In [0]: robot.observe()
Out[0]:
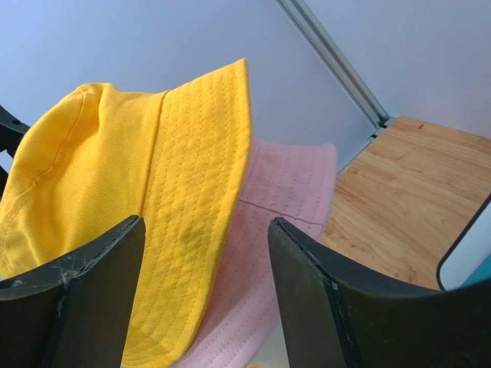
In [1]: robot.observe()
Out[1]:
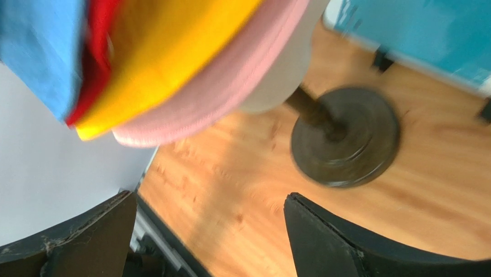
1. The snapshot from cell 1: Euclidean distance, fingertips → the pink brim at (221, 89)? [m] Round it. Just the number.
0.07
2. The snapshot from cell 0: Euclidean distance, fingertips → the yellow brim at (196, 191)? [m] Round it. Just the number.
0.02
